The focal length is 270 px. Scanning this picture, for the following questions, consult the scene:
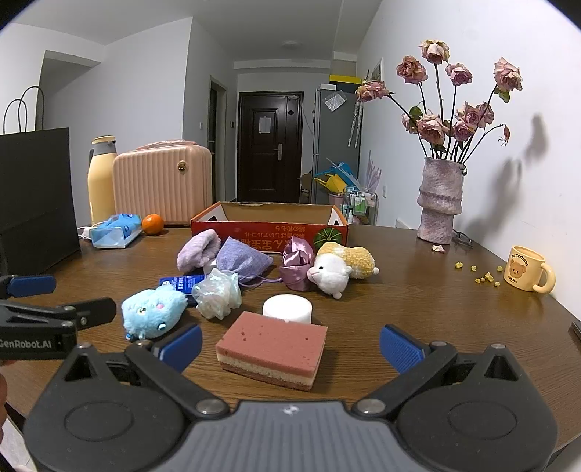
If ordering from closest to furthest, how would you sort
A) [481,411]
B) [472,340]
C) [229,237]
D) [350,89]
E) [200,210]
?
[481,411] < [472,340] < [229,237] < [200,210] < [350,89]

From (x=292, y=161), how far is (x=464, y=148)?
4512 millimetres

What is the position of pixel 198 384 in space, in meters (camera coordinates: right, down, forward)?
(-0.092, 0.145, 0.232)

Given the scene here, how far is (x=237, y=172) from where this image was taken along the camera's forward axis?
506.2 centimetres

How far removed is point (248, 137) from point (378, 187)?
3344 mm

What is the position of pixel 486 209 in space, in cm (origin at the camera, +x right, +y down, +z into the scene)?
(63.8, -10.5, 72.5)

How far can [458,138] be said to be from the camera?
22.51 inches

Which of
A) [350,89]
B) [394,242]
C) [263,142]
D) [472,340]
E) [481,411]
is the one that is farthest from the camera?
[263,142]

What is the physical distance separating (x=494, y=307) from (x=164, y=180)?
0.847 metres

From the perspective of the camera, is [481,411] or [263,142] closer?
[481,411]

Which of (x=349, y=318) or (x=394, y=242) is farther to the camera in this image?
(x=394, y=242)

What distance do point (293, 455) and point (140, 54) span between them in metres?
3.762

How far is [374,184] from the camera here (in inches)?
93.37

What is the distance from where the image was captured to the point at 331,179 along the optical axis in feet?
9.491

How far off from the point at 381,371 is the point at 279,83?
16.964 feet

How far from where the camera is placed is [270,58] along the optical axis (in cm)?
409.9

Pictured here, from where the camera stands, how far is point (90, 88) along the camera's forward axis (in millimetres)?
2507

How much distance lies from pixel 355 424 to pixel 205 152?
0.826 meters

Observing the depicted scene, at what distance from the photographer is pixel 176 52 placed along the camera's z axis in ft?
7.940

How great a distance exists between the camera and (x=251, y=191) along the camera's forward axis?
5.164 meters

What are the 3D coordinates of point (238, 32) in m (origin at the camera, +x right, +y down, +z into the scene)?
(-0.702, -2.825, 2.931)

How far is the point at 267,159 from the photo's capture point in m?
4.960

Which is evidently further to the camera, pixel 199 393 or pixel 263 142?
pixel 263 142
